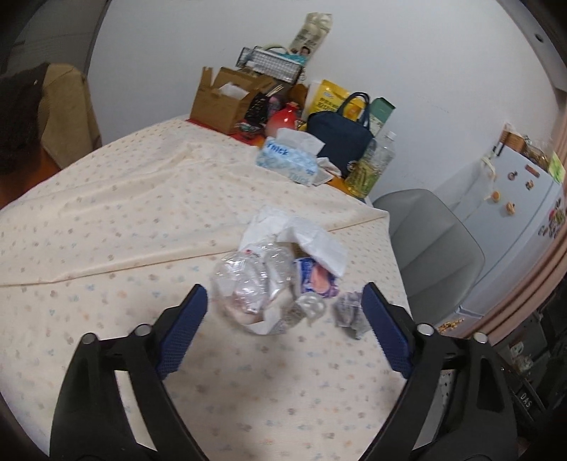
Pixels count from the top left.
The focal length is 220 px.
In camera coordinates, the spot at pixel column 304, row 87 has a depth of 0.797 m.
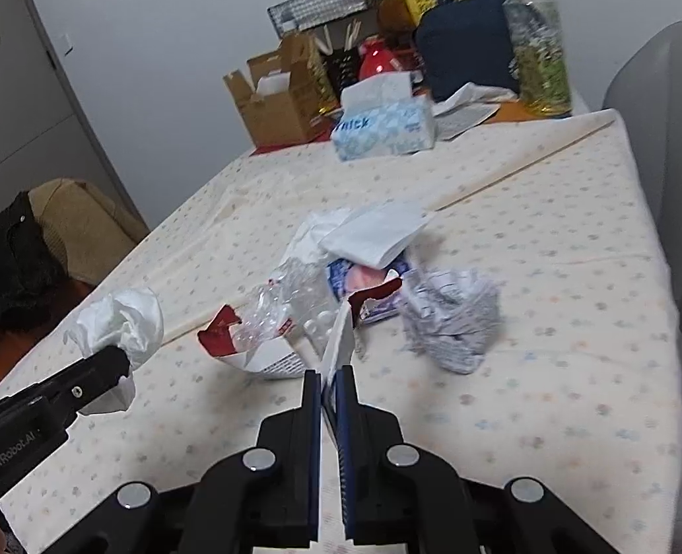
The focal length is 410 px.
In camera coordinates, the spot at pixel column 150, row 144 has a depth of 1.508 m.
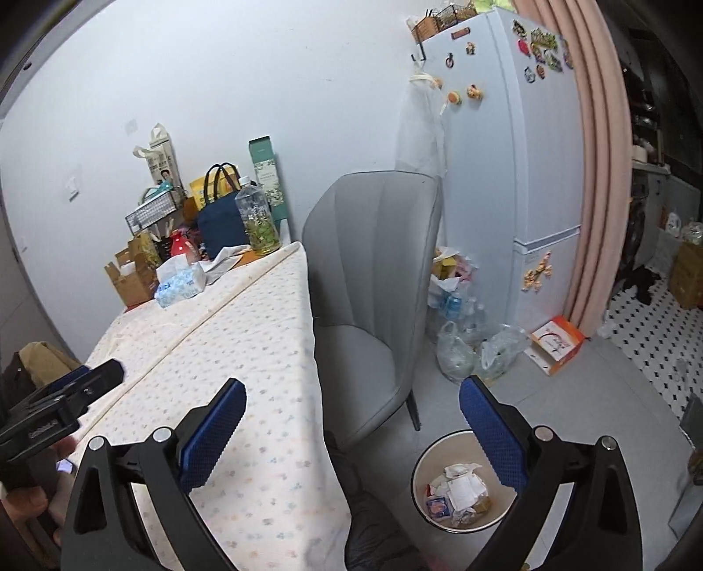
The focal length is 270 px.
In camera coordinates, the spot at pixel column 558, row 369 has a depth of 0.949 m.
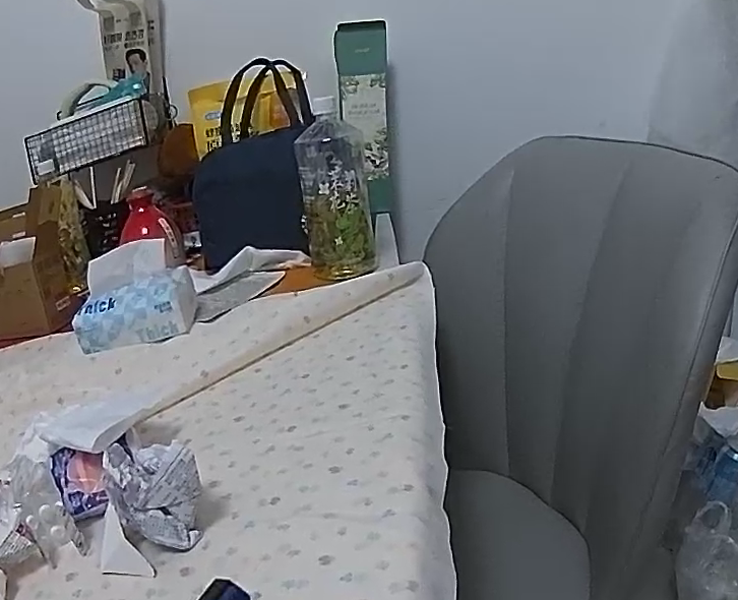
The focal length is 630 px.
In camera coordinates, the spot at pixel column 688, row 408 has a depth of 0.474 m.
